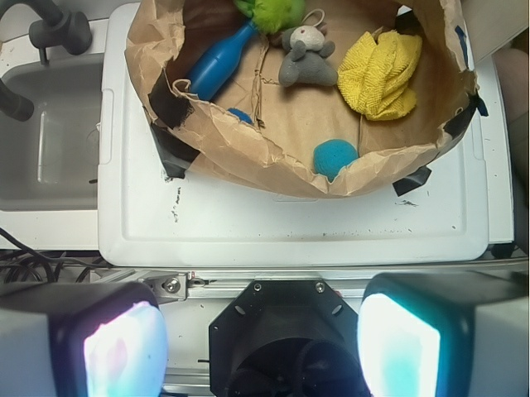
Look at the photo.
The real-world width of the yellow cloth is close to 6.7 cm.
The camera's distance to the grey stuffed mouse comes out to 25.4 cm.
